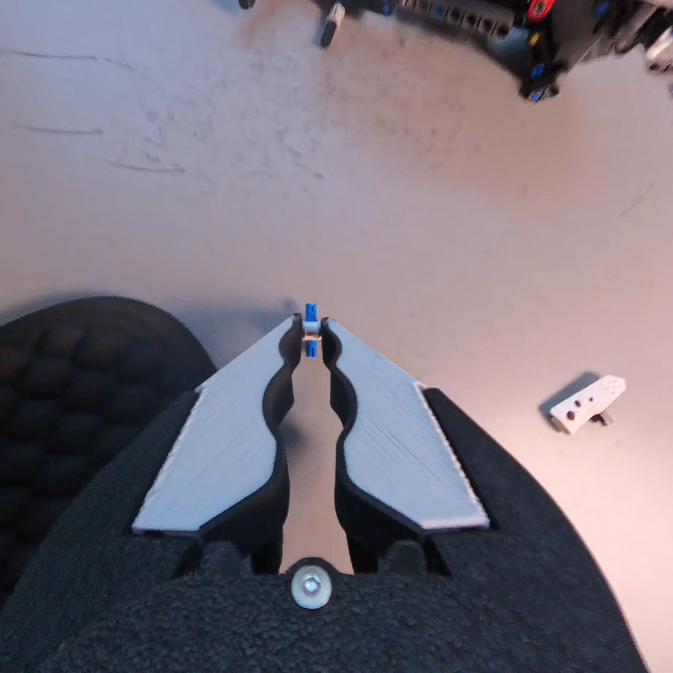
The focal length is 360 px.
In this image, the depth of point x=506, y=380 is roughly 7.1 in.
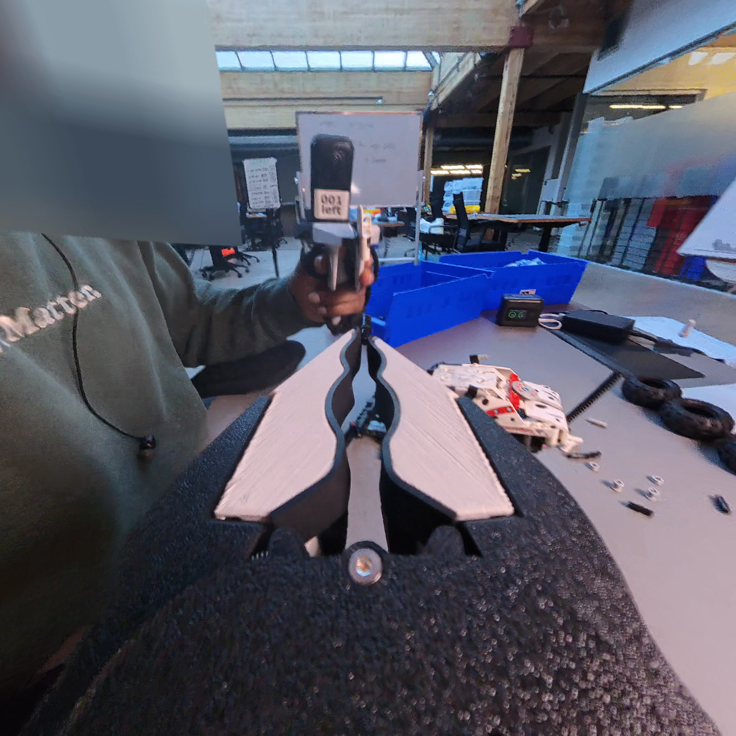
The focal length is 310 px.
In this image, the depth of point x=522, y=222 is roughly 119.6 in.
